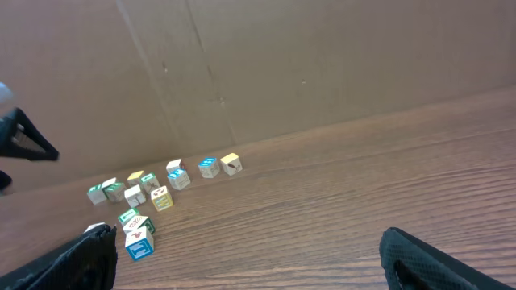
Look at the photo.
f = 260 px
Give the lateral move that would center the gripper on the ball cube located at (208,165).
Left 3.8 inches.
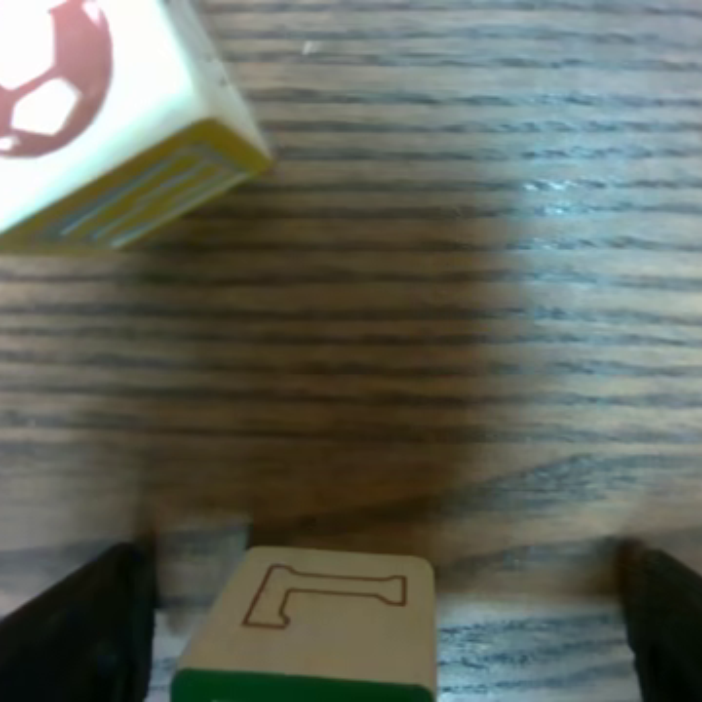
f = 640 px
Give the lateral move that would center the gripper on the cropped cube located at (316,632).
Left 0.4 inches.
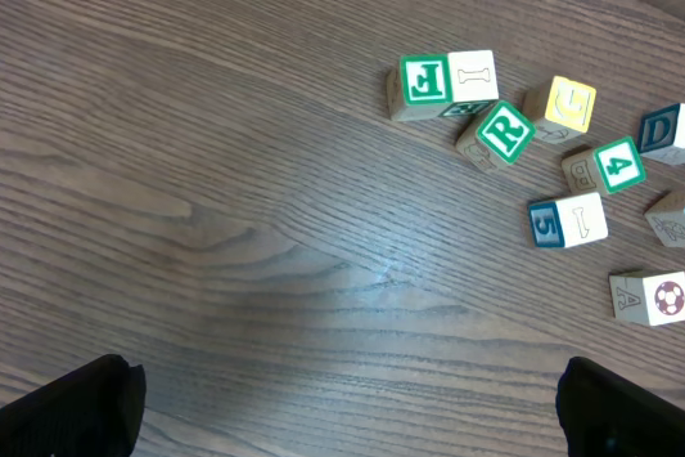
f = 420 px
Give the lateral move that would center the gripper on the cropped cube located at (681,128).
Right 8.9 inches.
